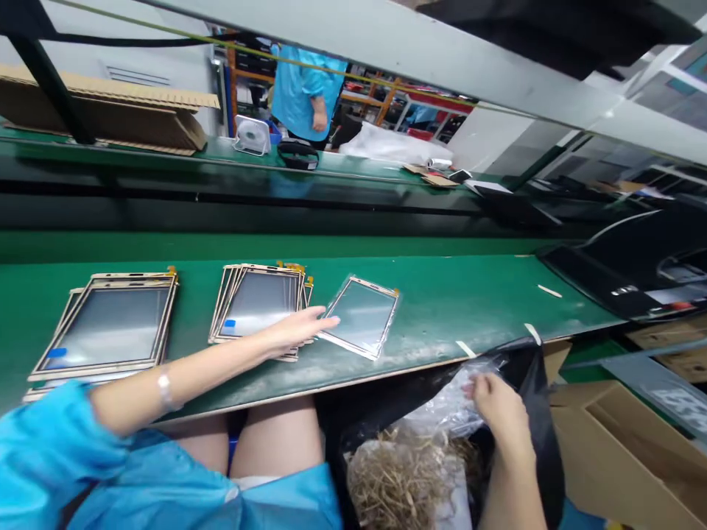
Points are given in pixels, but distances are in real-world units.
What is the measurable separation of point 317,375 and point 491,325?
43.6 cm

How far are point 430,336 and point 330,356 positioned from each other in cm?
21.9

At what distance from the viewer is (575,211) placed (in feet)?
6.850

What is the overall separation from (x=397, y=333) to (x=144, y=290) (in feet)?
1.524

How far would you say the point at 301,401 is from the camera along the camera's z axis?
1.476ft

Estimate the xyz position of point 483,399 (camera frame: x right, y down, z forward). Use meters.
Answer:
(0.190, 0.266, 0.380)

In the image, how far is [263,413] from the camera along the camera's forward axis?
435mm

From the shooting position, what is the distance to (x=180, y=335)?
33.2 cm

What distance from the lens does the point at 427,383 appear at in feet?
1.655

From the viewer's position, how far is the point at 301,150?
1.047m

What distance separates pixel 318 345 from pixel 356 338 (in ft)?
1.861

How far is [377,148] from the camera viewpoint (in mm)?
1642

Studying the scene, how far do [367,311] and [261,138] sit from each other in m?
1.061

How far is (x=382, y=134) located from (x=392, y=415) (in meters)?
1.913

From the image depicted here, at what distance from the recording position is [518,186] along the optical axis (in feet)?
5.278

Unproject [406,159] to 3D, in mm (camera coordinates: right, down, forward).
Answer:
(340, -945, 1663)

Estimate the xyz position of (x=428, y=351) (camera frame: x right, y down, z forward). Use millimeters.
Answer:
(136, 215, 462)

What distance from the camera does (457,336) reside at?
0.520m
